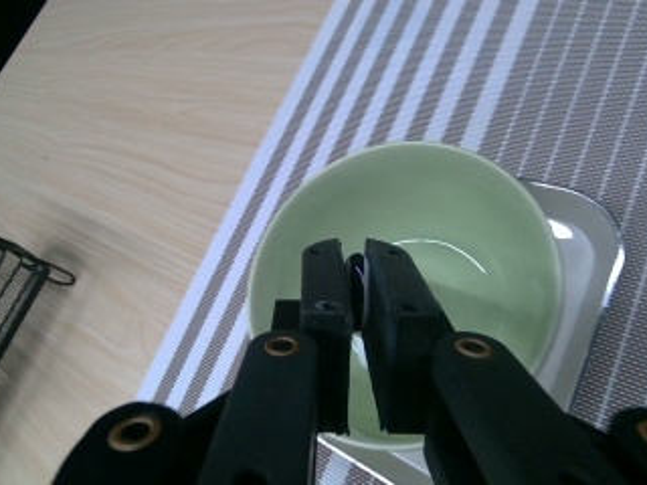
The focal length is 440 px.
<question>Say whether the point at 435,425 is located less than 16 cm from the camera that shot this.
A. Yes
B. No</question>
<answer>A.</answer>
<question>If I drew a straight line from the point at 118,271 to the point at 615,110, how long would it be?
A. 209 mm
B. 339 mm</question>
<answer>B.</answer>
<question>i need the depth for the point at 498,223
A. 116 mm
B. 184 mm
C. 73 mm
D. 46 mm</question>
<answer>B.</answer>
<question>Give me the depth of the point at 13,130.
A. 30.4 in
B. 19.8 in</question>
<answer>B.</answer>
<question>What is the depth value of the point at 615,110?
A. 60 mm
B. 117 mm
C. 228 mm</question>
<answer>C.</answer>
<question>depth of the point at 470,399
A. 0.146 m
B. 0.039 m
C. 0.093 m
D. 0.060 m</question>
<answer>D.</answer>
